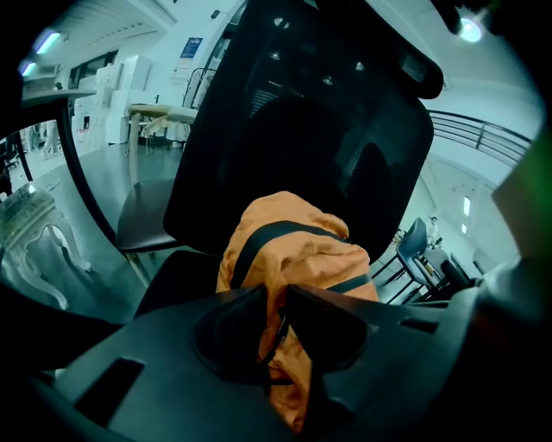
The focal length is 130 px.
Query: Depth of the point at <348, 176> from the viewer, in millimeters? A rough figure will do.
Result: 185 mm
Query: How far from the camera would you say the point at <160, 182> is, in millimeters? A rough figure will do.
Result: 380 mm
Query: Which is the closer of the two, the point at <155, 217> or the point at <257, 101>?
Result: The point at <257, 101>
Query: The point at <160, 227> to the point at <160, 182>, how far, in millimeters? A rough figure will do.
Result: 257 mm
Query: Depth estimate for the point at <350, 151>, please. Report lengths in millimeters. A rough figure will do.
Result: 169 mm
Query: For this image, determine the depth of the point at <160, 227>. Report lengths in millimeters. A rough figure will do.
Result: 249 mm
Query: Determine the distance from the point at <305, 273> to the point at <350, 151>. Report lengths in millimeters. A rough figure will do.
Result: 186 mm
